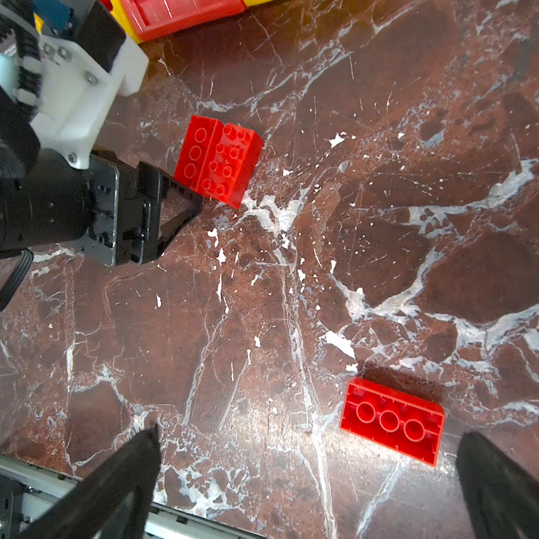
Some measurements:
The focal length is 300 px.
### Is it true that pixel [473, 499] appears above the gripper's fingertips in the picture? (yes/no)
no

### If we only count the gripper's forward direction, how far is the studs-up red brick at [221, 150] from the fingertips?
about 22.4 cm

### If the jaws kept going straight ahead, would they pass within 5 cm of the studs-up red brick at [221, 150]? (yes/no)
no

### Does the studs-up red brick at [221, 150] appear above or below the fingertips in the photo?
above

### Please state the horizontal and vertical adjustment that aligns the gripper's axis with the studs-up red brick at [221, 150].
7.7 cm to the left and 5.6 cm up

